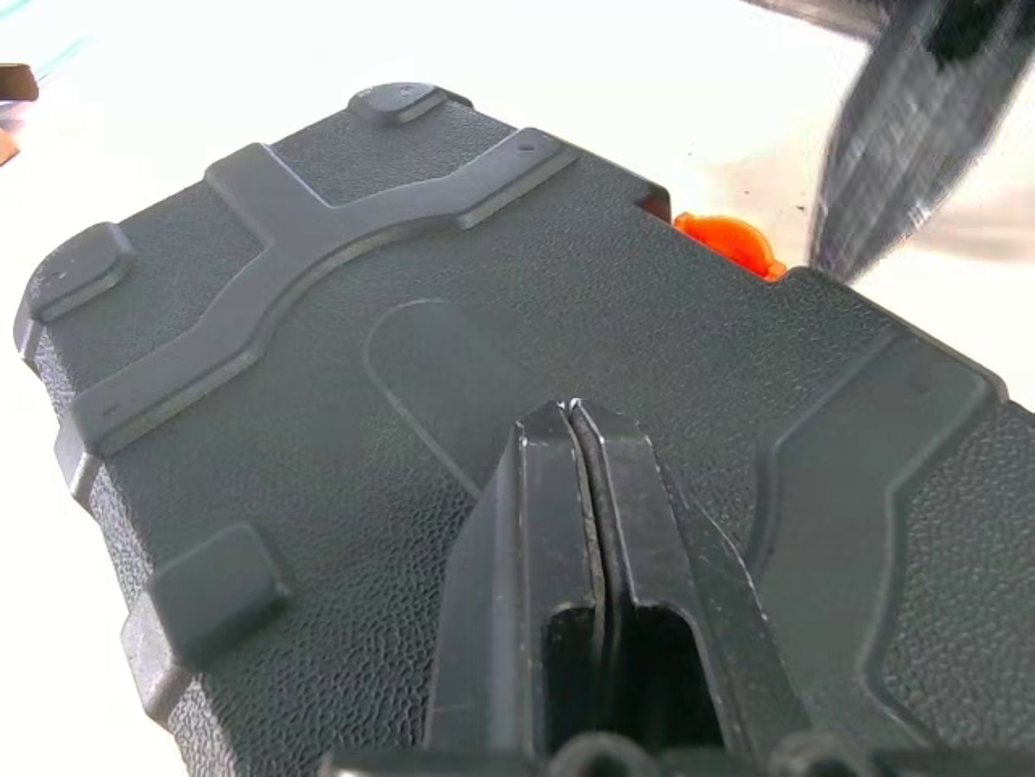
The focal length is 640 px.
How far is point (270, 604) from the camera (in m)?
0.093
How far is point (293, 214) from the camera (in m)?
0.146
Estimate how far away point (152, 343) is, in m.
0.129
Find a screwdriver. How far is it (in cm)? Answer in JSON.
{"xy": [929, 101], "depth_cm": 11.0}
